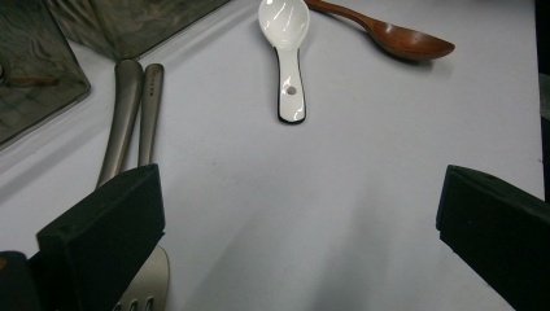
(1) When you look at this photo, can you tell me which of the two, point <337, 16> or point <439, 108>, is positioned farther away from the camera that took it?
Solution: Point <337, 16>.
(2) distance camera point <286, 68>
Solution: 19.0 centimetres.
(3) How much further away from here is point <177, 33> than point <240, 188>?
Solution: 8.4 centimetres.
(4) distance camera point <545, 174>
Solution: 16.6 centimetres.
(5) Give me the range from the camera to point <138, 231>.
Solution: 7.3 centimetres.
